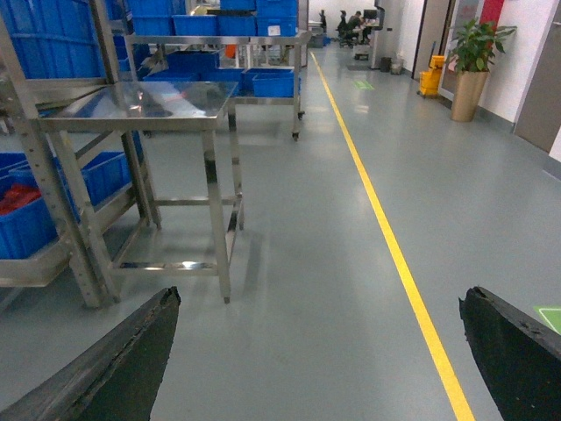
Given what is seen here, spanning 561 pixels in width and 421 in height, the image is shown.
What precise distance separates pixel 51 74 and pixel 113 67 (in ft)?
0.998

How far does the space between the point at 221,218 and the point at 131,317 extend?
3.924 feet

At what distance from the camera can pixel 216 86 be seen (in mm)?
1482

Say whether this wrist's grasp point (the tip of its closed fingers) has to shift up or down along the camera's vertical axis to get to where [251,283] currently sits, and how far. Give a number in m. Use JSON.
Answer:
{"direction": "down", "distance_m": 0.272}

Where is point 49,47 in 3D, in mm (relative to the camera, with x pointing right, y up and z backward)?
(-854, 613, -1261)

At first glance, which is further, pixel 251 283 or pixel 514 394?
pixel 251 283

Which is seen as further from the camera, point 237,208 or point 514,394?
point 237,208

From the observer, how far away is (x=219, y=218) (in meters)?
1.256

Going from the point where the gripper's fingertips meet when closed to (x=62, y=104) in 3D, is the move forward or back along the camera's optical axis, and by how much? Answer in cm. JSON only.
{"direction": "forward", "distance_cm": 112.1}

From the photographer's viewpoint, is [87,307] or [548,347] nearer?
[548,347]

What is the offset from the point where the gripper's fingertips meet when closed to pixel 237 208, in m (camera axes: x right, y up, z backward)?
(-0.259, 0.073, -1.686)

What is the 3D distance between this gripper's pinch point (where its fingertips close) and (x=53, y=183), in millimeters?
1295

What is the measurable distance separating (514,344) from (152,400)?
0.288ft

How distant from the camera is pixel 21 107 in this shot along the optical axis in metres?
1.001

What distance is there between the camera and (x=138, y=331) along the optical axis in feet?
0.257

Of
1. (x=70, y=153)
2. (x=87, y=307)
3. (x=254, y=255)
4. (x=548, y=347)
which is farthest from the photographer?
(x=254, y=255)

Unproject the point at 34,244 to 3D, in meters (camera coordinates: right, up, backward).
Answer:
(-0.866, -0.089, -1.202)

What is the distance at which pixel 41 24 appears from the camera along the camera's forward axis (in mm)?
1231

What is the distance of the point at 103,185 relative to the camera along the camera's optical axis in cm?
167.9

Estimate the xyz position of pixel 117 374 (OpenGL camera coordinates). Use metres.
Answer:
(-0.034, -0.031, -0.070)

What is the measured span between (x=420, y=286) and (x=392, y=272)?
0.140m

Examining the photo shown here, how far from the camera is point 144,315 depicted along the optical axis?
84mm

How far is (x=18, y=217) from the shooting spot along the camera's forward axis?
1.126 m

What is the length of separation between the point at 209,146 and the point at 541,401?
3.604 feet

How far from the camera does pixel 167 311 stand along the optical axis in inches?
3.60

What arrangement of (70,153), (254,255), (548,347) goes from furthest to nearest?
(254,255) → (70,153) → (548,347)
